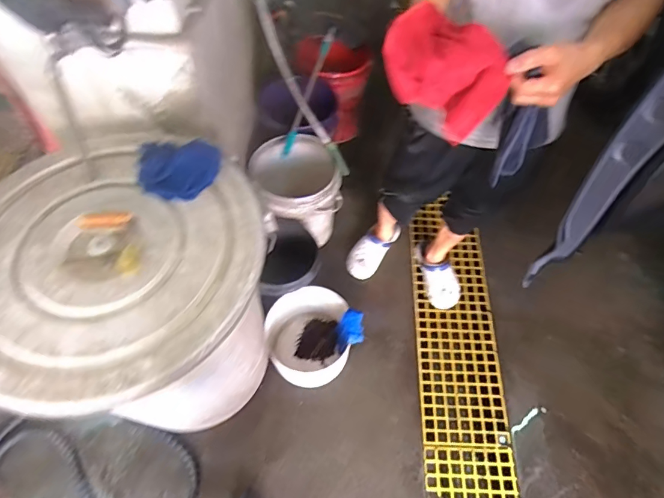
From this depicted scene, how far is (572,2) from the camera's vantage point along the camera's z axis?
703mm

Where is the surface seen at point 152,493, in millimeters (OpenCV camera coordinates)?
(-532, 727, 1284)

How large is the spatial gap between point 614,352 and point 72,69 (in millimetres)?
1824

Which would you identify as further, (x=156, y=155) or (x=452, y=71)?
(x=156, y=155)

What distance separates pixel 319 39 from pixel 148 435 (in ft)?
5.496

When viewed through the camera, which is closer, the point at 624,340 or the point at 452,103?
the point at 452,103

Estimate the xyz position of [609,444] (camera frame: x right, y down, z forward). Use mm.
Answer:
(915, 647, 1398)

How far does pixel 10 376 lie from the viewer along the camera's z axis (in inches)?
29.12

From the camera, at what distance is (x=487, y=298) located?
65.72 inches

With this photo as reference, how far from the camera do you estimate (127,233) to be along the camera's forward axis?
0.905 m

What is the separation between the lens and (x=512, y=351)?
1.618 m

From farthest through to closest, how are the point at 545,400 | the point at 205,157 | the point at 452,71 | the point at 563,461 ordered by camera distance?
the point at 545,400 > the point at 563,461 > the point at 205,157 > the point at 452,71

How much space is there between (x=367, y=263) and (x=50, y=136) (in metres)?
1.124

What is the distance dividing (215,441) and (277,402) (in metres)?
0.223

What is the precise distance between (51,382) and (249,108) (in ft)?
3.536

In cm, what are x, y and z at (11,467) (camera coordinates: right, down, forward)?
(-99.7, 67.8, 135.4)

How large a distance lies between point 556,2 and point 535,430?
4.083 feet

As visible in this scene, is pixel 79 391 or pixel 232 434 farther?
pixel 232 434

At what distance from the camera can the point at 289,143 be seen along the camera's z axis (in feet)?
5.106

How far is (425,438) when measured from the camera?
138.3 centimetres

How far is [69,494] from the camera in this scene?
1257 millimetres

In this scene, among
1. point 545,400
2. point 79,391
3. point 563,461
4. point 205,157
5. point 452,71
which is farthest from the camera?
point 545,400

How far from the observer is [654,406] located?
1.427 m
